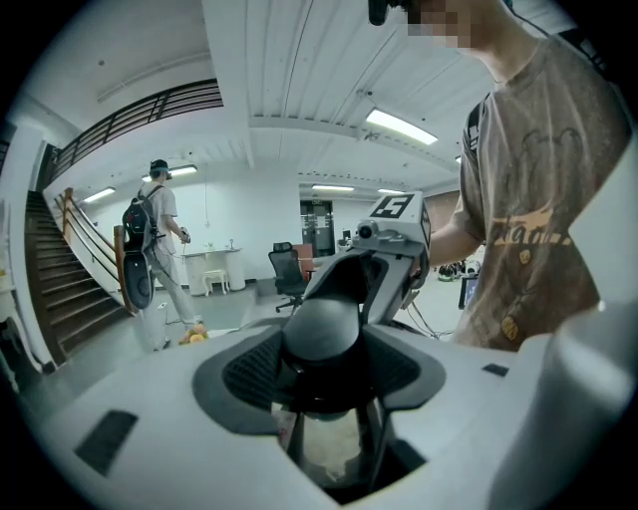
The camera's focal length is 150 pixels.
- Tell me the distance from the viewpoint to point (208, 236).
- 2.62 m
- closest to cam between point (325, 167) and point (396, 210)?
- Point (396, 210)
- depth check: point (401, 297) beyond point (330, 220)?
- No
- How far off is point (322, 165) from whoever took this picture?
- 3.37 m
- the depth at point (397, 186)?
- 4.73 m
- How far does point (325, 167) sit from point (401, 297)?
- 4.01 m
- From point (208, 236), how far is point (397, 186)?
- 5.80 m
